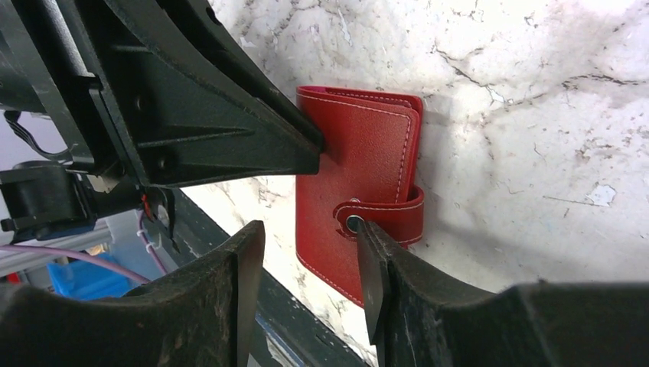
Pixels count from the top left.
Q: Distance of pixel (420, 352) from the lens?
A: ~6.1 centimeters
Q: Which has the larger depth value, pixel (504, 294) or pixel (194, 160)?
A: pixel (194, 160)
Q: How far from the camera would you say pixel (236, 250) is?
A: ~10.4 centimeters
Q: Tell me the distance from the viewpoint to pixel (382, 318).
A: ~9.5 centimeters
Q: Work out which of pixel (218, 199) and pixel (536, 58) is closer to the camera.
A: pixel (536, 58)
